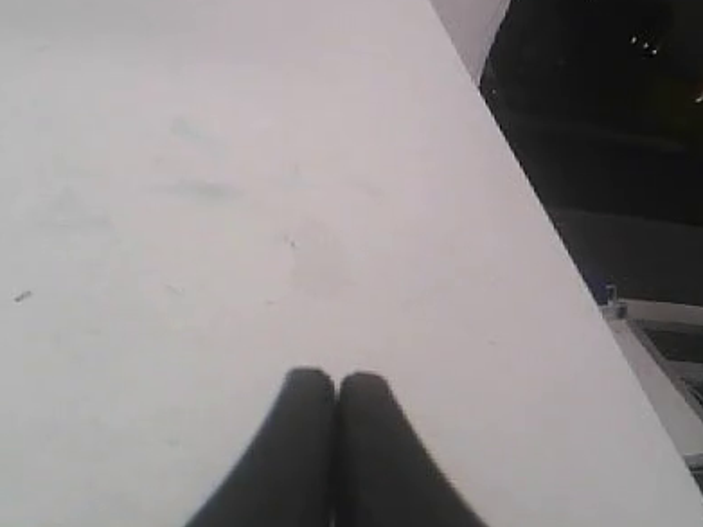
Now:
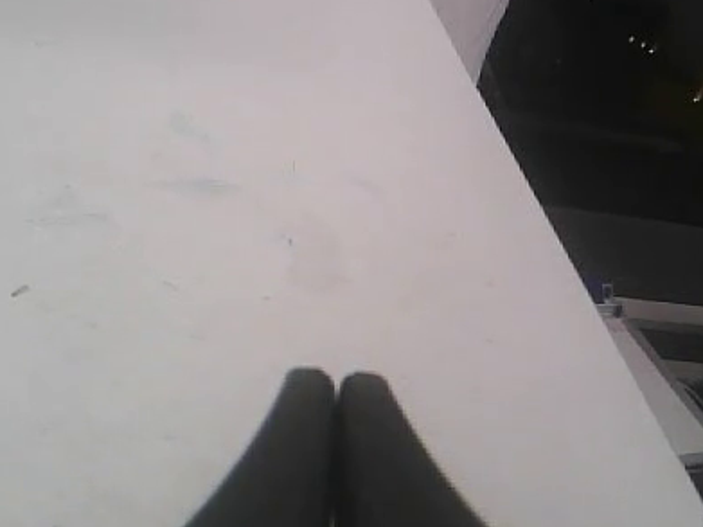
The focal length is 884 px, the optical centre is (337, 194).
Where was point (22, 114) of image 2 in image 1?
[23, 119]
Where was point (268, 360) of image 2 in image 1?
[270, 362]
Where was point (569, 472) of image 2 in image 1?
[571, 473]
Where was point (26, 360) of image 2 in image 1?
[28, 365]
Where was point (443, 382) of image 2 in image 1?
[445, 384]
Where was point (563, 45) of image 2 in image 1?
[565, 46]
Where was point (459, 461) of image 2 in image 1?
[461, 463]
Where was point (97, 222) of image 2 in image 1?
[99, 226]
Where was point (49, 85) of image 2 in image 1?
[50, 90]
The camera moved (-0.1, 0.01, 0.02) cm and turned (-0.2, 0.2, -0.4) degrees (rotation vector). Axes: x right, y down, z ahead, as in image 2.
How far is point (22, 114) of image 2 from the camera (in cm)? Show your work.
Match in image 1: (23, 119)
Lens distortion: small
With the camera's turn undone = (23, 119) rotated by (0.2, -0.2, 0.4) degrees = (20, 114)
Disparity in x = 20 − 22 = -2 px, too small to triangulate
Depth ≈ 42.4 cm
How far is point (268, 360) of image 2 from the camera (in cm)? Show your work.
Match in image 1: (270, 362)
Lens distortion: small
With the camera's turn undone = (270, 362) rotated by (0.2, -0.2, 0.4) degrees = (266, 358)
Disparity in x = 266 − 268 = -2 px, too small to triangulate
Depth ≈ 34.2 cm
